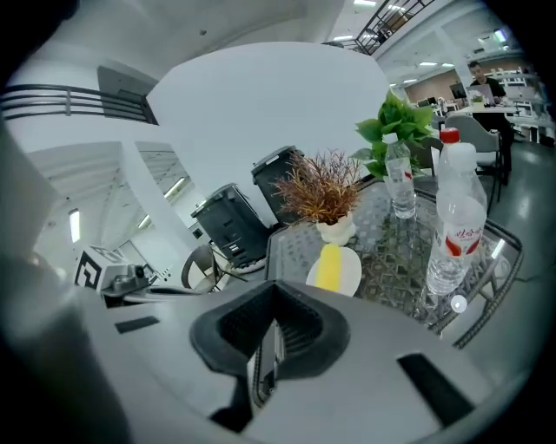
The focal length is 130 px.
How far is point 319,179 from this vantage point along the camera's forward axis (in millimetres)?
277

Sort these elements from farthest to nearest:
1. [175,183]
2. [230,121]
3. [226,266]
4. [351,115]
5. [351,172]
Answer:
[175,183] > [226,266] > [230,121] > [351,115] > [351,172]

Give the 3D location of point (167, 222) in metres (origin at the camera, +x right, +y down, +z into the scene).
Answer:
(-1.373, 0.037, 1.345)

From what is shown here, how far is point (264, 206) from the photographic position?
1.929m

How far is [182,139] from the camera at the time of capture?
1676mm

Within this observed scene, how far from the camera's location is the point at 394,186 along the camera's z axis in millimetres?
272

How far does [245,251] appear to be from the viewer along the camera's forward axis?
1.564 m

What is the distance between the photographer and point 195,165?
184.2 centimetres

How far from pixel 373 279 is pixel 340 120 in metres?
1.773

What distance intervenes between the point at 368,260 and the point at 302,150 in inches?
61.23

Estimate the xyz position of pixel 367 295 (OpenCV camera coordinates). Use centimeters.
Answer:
(18.2, 15.7, 21.9)

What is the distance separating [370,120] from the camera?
259 millimetres

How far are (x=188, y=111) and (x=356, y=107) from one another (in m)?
2.401

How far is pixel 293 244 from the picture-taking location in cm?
52.4

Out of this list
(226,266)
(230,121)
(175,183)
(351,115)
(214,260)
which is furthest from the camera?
(175,183)

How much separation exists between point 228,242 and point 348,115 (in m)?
2.134

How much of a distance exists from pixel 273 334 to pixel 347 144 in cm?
185.8

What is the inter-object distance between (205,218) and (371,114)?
2396 millimetres

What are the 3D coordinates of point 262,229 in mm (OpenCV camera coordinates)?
(-203, 129, 1701)

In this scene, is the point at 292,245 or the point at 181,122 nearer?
the point at 292,245

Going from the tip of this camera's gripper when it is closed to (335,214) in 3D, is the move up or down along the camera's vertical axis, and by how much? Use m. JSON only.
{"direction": "up", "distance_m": 0.065}

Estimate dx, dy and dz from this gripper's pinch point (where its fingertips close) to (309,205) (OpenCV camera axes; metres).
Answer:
(0.079, -0.084, 0.191)

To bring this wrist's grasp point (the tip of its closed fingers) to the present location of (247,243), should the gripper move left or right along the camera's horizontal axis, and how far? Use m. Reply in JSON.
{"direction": "left", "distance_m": 0.362}

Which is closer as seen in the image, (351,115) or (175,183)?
(351,115)

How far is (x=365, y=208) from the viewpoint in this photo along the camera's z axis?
44.9 centimetres

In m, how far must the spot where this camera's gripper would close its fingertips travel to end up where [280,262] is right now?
0.374

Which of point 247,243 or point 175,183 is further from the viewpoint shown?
point 175,183
